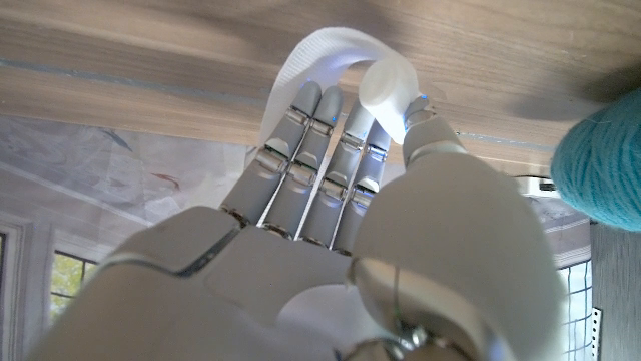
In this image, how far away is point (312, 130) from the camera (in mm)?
125

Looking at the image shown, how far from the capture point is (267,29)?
144mm

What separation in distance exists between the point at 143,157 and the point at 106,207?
0.11 metres

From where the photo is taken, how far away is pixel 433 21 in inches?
5.00

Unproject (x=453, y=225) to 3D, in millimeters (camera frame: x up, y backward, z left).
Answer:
(-8, -50, -29)

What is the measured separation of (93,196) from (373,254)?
0.61 metres

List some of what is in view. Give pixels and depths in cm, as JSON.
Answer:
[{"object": "roll", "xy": [386, 87], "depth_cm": 10.8}]

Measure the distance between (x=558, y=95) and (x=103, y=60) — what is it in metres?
0.40

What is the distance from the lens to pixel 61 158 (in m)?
0.43

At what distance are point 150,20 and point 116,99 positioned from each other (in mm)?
212

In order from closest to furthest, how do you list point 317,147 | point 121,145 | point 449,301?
point 449,301 → point 317,147 → point 121,145

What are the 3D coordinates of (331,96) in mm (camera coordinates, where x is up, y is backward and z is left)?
(51, -134, -4)

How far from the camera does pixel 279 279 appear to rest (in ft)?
0.20

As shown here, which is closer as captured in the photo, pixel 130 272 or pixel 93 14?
pixel 130 272

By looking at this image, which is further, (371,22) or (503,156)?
(503,156)

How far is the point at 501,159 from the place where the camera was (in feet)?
1.49

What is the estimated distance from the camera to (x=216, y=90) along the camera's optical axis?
0.24m

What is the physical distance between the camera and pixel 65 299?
0.43 metres
